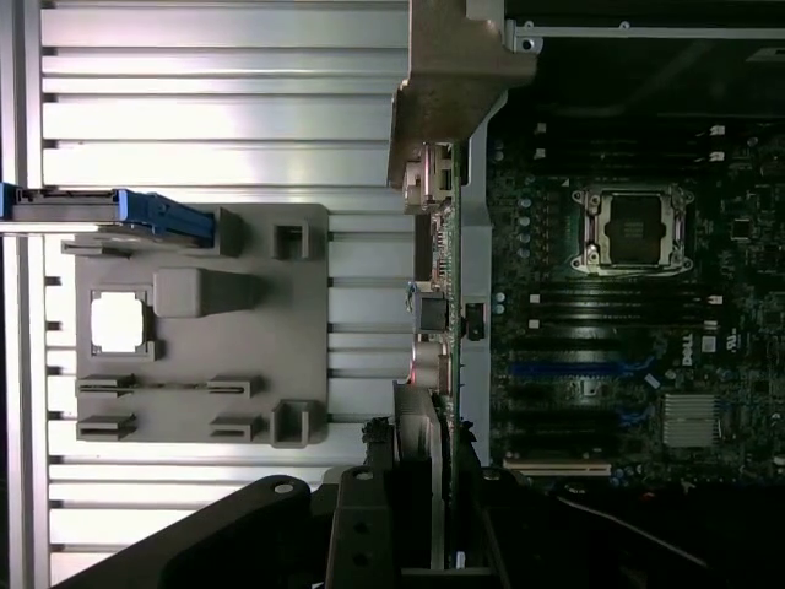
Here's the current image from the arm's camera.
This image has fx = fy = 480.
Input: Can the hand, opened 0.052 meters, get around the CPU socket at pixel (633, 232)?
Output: no
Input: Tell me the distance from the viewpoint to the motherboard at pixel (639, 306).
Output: approx. 0.399 meters
